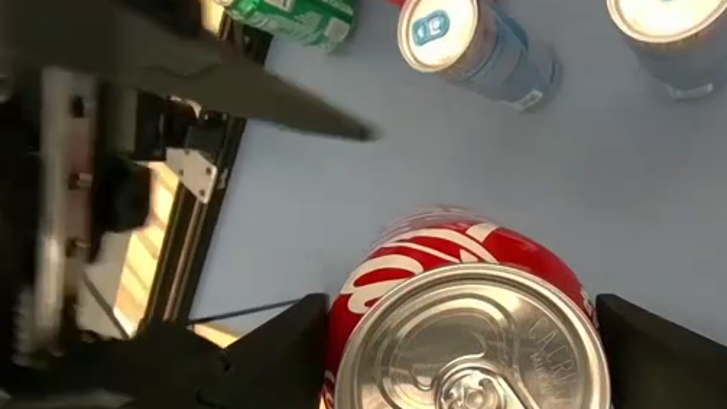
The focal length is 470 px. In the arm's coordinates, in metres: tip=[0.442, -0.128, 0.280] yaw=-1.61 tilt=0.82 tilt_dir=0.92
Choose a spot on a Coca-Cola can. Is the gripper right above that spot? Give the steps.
Coca-Cola can: at (467, 389)
Going straight down, the gripper lands at: (462, 318)
Error right in the image ~ 0.012 m
Error up in the image ~ -0.013 m
Image right, in the arm's axes = (cos(yaw), sin(yaw)) = (cos(-1.61), sin(-1.61)) = (-0.039, -0.999)
Image up, in the arm's axes = (-sin(yaw), cos(yaw)) = (0.999, -0.039)
Move = error right * image right + error up * image up = 0.012 * (-0.039, -0.999) + (-0.013) * (0.999, -0.039) = (-0.013, -0.011) m
New position = tip + move = (0.442, -0.128) + (-0.013, -0.011) = (0.429, -0.139) m
Distance to move = sqrt((-0.013)**2 + (-0.011)**2) = 0.017 m
Lined up (within 0.02 m)? 0.017 < 0.02, so yes
